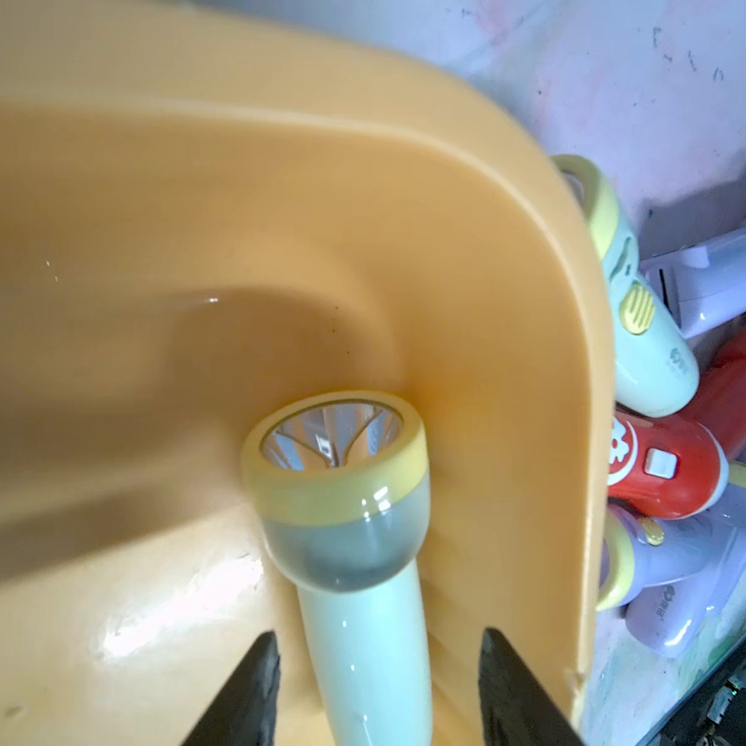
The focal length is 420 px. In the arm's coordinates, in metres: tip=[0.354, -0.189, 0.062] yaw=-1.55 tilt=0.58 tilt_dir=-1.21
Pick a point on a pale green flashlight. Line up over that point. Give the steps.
Pale green flashlight: at (366, 619)
Spot straight below the gripper: (301, 529)
Offset right in the picture ≈ 0.004 m
Offset up in the picture ≈ -0.006 m
Picture right, in the arm's axes = (cos(yaw), sin(yaw)) = (cos(-1.55), sin(-1.55)) = (0.021, -1.000)
Picture up, in the arm's axes = (-sin(yaw), cos(yaw)) = (1.000, 0.021)
Move = offset right · picture right + offset up · picture up = 0.004 · (0.021, -1.000) + (-0.006) · (1.000, 0.021) = (-0.006, -0.004) m
Target = tip + move = (0.354, -0.189) + (-0.006, -0.004) = (0.348, -0.193) m
Distance to move = √((-0.006)² + (-0.004)²) = 0.007 m
Lined up before moving (within 0.02 m)? 0.007 < 0.02, so yes
